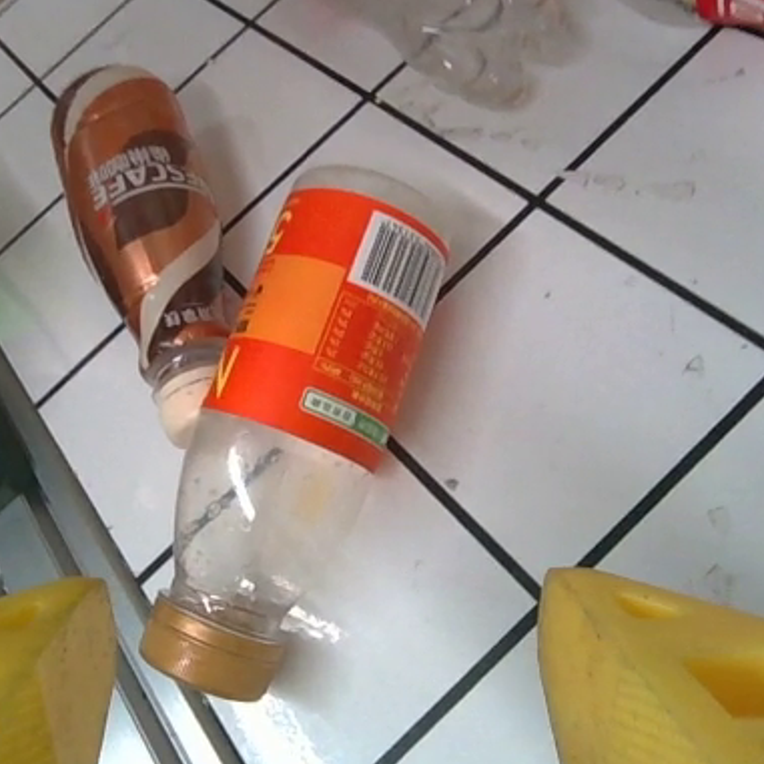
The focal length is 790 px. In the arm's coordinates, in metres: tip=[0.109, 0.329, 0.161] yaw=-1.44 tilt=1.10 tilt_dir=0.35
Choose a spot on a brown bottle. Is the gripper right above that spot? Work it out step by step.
Brown bottle: pixel (137, 219)
Going straight down, the gripper lands at: (542, 745)
Gap right in the image ≈ -0.109 m
Gap up in the image ≈ 0.174 m
Image right, in the arm's axes = (cos(yaw), sin(yaw)) = (cos(-1.44), sin(-1.44)) = (0.130, -0.991)
Image up, in the arm's axes = (-sin(yaw), cos(yaw)) = (0.991, 0.130)
Move = gap right × image right + gap up × image up = -0.109 × (0.130, -0.991) + 0.174 × (0.991, 0.130) = (0.158, 0.131) m
New position = tip + move = (0.109, 0.329) + (0.158, 0.131) = (0.267, 0.460) m
Length of the move = √(0.158² + 0.131²) = 0.205 m
Lined up (within 0.02 m)? 0.205 ≥ 0.02, so no
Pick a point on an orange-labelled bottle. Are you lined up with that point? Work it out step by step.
Orange-labelled bottle: pixel (307, 365)
Going straight down, the gripper lands at: (542, 745)
Gap right in the image ≈ -0.040 m
Gap up in the image ≈ 0.093 m
Image right, in the arm's axes = (cos(yaw), sin(yaw)) = (cos(-1.44), sin(-1.44)) = (0.130, -0.991)
Image up, in the arm's axes = (-sin(yaw), cos(yaw)) = (0.991, 0.130)
Move = gap right × image right + gap up × image up = -0.040 × (0.130, -0.991) + 0.093 × (0.991, 0.130) = (0.087, 0.052) m
New position = tip + move = (0.109, 0.329) + (0.087, 0.052) = (0.196, 0.381) m
Length of the move = √(0.087² + 0.052²) = 0.101 m
Lined up (within 0.02 m)? 0.101 ≥ 0.02, so no
